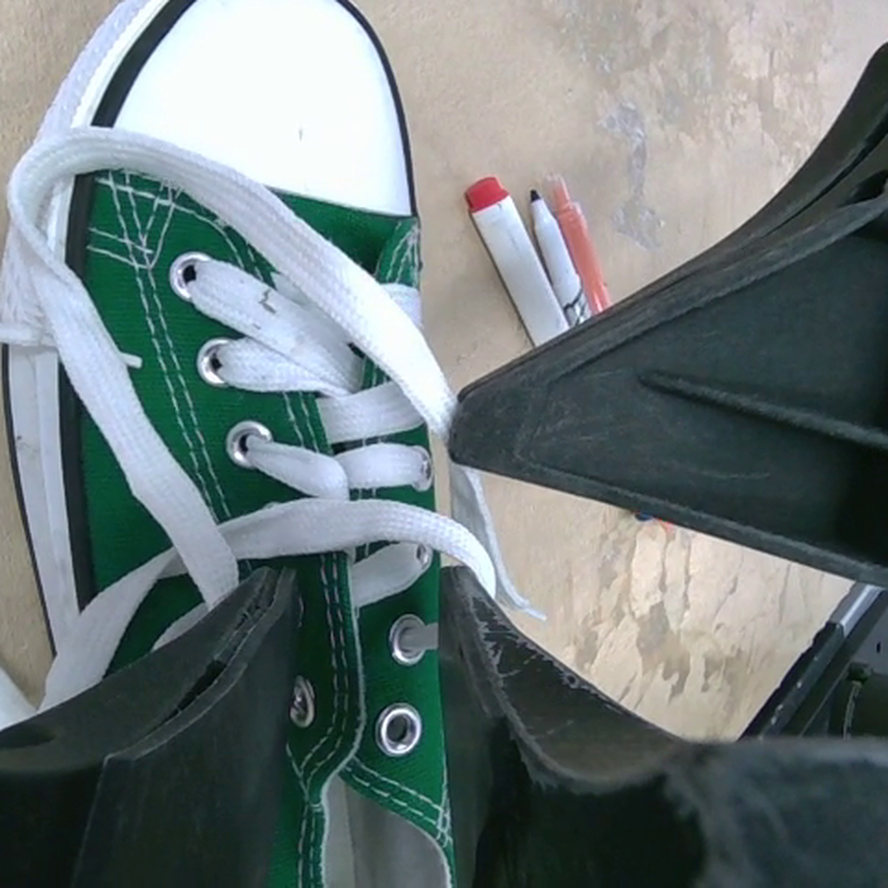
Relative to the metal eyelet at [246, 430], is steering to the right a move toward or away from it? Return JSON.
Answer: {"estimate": "away from"}
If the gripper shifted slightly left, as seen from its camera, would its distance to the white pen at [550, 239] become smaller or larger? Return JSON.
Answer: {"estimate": "larger"}
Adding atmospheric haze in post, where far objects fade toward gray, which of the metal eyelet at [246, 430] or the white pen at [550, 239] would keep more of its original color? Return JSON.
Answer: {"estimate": "the metal eyelet"}
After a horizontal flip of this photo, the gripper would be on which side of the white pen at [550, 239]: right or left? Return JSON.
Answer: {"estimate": "right"}
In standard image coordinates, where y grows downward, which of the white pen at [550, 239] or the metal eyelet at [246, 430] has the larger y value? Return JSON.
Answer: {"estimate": "the metal eyelet"}
